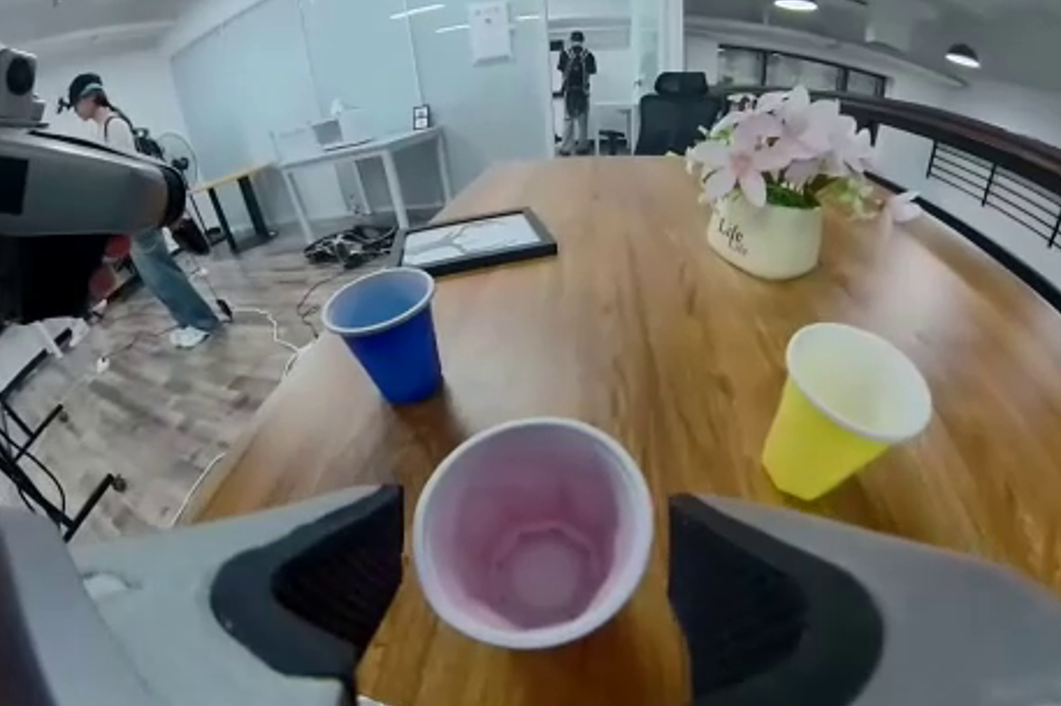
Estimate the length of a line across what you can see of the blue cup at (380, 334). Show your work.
True size ~ 9.0 cm
Edges: (376, 274), (386, 399)
Apparent size = sqrt((386 - 376)**2 + (399 - 274)**2) = 125 px
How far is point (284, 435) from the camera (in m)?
0.224
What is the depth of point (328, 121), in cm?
226.6
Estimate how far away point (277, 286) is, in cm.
224.3
